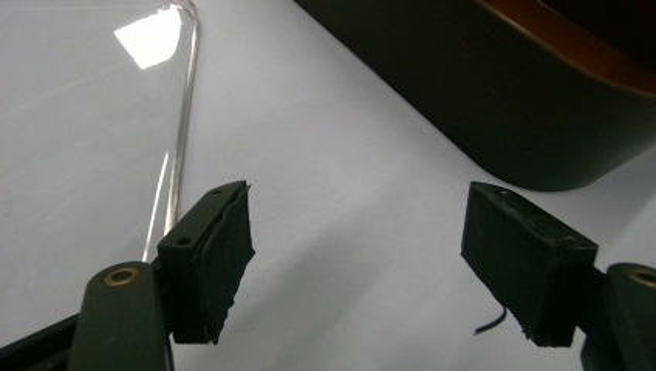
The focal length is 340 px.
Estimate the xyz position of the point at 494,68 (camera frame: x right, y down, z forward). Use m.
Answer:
(0.062, -0.044, 0.125)

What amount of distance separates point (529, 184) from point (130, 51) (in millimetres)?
213

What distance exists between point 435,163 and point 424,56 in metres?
0.049

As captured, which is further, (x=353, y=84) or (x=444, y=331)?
(x=353, y=84)

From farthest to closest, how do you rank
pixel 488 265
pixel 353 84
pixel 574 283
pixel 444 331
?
pixel 353 84 → pixel 444 331 → pixel 488 265 → pixel 574 283

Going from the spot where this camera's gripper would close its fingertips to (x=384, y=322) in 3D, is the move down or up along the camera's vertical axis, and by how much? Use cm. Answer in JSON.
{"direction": "down", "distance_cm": 4.4}

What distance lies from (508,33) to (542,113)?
0.102ft

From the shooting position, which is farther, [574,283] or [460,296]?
[460,296]

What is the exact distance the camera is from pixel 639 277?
0.061 m

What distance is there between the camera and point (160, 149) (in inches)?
6.13

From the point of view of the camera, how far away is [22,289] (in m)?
0.125

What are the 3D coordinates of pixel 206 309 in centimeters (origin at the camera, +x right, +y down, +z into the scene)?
(-2.4, 2.5, 6.7)

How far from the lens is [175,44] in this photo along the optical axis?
18.6 centimetres

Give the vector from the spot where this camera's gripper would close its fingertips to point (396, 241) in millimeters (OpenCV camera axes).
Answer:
(19, 16, 28)

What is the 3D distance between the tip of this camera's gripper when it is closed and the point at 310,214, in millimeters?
36

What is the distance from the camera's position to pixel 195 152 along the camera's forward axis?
0.512ft

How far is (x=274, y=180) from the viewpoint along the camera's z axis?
15.1cm

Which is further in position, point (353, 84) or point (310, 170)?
point (353, 84)

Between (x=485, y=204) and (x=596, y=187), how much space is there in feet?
0.369

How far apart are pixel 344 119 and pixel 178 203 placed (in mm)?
87

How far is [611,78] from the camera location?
0.188m

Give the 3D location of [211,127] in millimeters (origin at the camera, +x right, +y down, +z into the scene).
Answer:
(-57, -28, 163)

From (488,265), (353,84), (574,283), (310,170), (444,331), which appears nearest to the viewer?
(574,283)

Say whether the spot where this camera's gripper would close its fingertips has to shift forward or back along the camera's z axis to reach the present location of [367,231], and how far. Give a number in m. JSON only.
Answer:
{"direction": "forward", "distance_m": 0.029}

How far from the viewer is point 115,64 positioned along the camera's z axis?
0.178m

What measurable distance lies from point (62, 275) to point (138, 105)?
8.4 centimetres

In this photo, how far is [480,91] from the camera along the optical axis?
0.135 m
